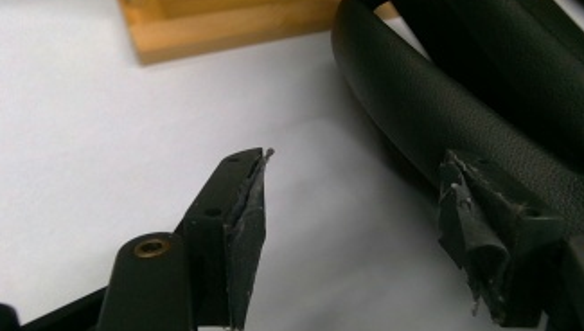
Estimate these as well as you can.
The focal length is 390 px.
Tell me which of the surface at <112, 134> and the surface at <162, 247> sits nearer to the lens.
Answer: The surface at <162, 247>
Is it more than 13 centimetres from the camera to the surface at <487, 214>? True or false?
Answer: False
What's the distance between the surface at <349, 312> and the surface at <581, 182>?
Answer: 8.4 centimetres
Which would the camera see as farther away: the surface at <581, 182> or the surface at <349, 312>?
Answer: The surface at <349, 312>
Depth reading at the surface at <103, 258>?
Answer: 14.2 centimetres
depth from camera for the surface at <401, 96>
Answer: 13.8 centimetres
